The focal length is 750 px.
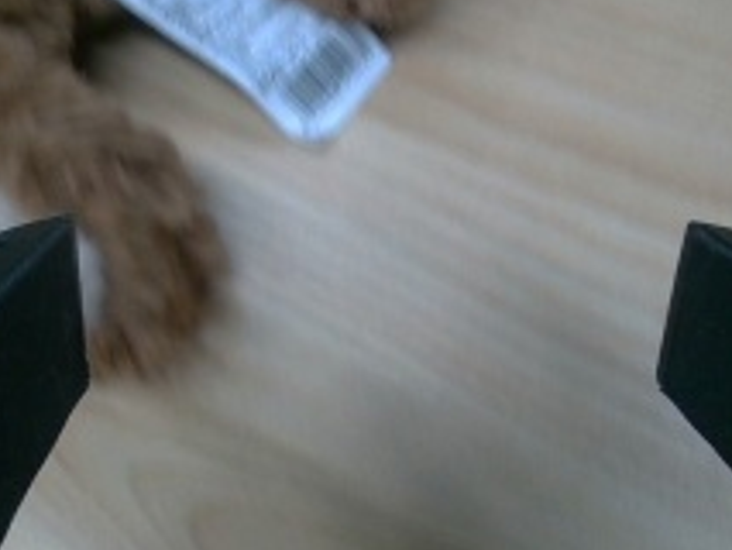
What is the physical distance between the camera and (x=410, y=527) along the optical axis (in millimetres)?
142

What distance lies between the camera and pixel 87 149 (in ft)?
0.463

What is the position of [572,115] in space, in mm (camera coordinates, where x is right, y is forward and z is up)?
(49, 184, 39)

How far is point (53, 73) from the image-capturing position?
0.506 feet

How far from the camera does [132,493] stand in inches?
5.74

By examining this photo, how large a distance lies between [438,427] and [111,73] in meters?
0.128

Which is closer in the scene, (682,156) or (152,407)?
(152,407)

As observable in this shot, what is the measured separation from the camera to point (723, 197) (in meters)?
0.172

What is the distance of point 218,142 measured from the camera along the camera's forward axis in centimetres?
18.4

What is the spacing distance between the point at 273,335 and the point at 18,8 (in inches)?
3.85

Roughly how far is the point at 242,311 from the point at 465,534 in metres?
0.064

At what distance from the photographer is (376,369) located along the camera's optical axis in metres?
0.156

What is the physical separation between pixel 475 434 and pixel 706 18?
0.415 feet

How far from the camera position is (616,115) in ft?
0.601

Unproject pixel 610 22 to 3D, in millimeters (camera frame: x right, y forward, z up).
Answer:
(63, 198, 66)

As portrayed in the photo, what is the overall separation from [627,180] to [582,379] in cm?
5.0

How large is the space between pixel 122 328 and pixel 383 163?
73 mm

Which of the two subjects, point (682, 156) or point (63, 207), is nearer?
point (63, 207)

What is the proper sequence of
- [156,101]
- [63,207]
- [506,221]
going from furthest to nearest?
[156,101] > [506,221] > [63,207]

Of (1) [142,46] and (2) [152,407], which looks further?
(1) [142,46]

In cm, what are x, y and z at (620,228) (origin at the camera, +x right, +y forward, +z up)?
(5.5, 16.9, 1.0)

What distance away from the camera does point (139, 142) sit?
14.6 cm

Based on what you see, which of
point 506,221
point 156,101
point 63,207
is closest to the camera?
point 63,207
